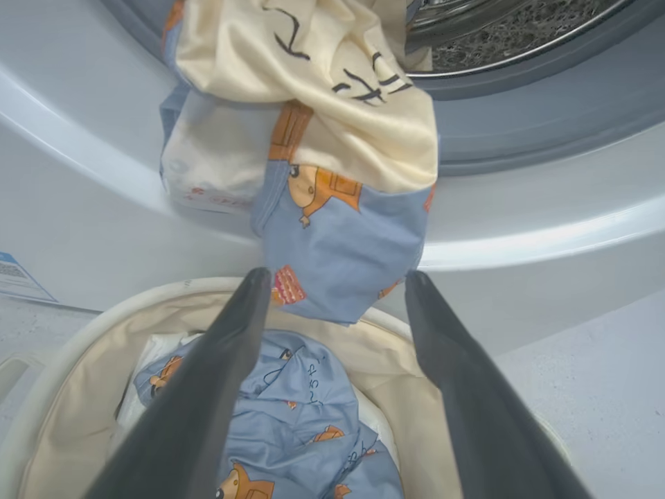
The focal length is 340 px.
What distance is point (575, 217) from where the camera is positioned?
22.4 centimetres

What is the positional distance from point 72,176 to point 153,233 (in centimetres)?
5.7

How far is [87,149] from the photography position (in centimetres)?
19.0

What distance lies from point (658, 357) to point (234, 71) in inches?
39.89

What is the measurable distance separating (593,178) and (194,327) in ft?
0.947

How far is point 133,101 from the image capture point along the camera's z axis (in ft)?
0.558

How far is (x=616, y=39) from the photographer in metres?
0.161

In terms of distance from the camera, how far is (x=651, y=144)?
171mm

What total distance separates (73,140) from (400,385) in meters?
0.294

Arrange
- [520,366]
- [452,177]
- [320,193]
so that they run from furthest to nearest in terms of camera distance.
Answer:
[520,366], [452,177], [320,193]

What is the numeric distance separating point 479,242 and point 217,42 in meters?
0.213

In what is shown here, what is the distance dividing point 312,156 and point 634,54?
0.556 feet

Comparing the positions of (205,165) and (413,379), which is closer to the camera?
(205,165)

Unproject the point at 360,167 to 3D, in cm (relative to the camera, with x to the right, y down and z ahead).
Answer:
(1.1, -3.2, 13.4)

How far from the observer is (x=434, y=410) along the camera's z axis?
27.9 cm

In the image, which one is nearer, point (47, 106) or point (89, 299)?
point (47, 106)

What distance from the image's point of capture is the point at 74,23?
13.8cm

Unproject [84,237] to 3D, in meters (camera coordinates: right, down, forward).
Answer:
(-0.174, -0.009, 0.244)

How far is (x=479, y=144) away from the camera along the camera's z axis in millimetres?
195

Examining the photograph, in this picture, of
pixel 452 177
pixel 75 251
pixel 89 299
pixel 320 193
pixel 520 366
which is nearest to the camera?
pixel 320 193

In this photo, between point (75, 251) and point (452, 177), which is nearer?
point (452, 177)

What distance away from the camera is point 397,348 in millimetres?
287

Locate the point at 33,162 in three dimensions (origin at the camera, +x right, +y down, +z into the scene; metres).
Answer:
(-0.163, -0.047, 0.187)
